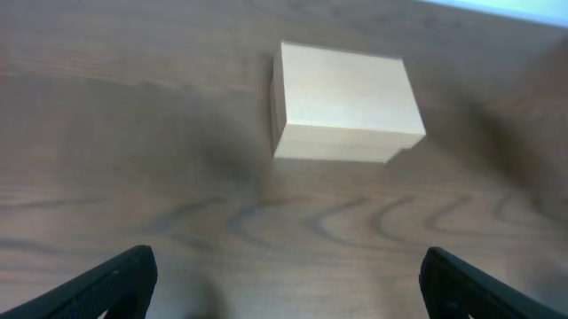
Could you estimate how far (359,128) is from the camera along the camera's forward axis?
14.58 inches

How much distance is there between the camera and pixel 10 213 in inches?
12.94

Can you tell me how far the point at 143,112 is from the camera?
41.9 cm

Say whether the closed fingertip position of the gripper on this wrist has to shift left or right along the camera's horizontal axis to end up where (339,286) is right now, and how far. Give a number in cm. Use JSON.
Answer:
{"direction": "right", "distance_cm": 7.0}

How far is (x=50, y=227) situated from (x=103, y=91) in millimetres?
199

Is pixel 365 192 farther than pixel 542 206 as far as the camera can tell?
No

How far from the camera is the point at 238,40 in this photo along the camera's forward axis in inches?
20.45

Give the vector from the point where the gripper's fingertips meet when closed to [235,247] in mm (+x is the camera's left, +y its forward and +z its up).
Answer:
(64, 272, -79)

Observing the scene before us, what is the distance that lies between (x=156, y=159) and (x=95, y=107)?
0.119 meters

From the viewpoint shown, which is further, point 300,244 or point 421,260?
point 421,260

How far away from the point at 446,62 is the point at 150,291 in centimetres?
71.2

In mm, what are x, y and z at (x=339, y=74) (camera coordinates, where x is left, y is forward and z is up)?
(-73, 395, 117)

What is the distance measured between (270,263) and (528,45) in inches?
33.40

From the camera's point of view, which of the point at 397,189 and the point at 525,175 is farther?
the point at 525,175

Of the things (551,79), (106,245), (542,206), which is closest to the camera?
(106,245)

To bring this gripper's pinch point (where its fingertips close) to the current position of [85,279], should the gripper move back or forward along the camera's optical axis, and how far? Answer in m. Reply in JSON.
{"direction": "back", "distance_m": 0.027}

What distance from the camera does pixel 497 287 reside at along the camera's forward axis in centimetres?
6.6

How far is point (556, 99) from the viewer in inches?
25.82

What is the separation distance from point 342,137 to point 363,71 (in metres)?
0.103

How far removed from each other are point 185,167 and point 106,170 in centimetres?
9.9

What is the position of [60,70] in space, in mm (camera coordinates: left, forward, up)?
(332, 419, 132)

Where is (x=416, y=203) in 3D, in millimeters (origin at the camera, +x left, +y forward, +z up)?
(-207, 456, -69)

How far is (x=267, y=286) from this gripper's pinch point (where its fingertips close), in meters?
0.290

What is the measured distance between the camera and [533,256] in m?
0.462

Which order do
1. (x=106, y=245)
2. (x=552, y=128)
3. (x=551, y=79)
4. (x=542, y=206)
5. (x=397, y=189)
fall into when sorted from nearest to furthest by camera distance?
1. (x=106, y=245)
2. (x=397, y=189)
3. (x=542, y=206)
4. (x=552, y=128)
5. (x=551, y=79)

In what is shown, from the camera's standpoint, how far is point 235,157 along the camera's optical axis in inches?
16.57

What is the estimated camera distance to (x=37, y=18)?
0.447m
